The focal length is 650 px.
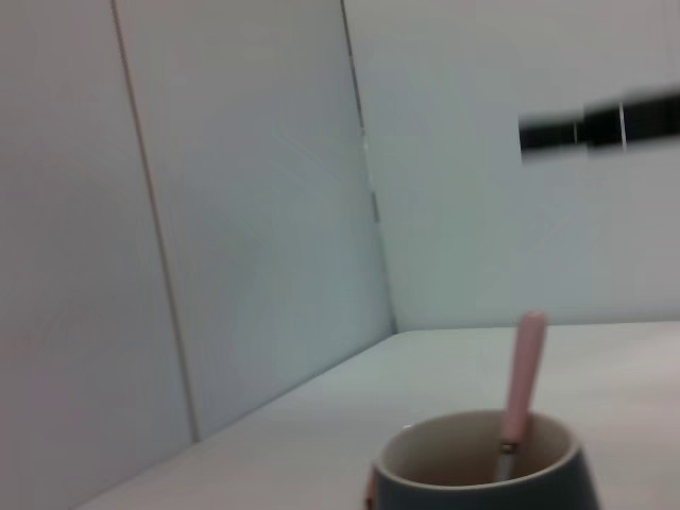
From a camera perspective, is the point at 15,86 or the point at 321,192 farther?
the point at 321,192

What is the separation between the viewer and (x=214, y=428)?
0.622 meters

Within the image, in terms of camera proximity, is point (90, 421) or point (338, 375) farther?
point (338, 375)

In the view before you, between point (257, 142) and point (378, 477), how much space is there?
0.520 metres

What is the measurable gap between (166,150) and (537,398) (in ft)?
1.305

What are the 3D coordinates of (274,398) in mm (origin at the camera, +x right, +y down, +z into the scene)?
(-63, 152, 698)

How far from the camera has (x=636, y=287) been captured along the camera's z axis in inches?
29.23

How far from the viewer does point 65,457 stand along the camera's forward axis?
49.5cm

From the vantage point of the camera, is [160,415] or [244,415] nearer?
[160,415]

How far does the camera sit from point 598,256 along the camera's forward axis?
76.0cm

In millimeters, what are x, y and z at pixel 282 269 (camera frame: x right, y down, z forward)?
(-57, 13, 729)

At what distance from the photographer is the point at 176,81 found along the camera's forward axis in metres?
0.624

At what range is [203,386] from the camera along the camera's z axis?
2.017 ft

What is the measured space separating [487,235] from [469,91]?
183mm

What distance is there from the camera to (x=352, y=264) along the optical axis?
852 mm

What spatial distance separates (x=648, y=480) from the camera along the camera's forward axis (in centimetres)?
38.0

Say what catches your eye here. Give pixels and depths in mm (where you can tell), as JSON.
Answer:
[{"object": "cup", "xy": [478, 476], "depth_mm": 283}, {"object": "spoon handle", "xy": [524, 371]}]

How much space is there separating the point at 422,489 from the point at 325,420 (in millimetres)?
380
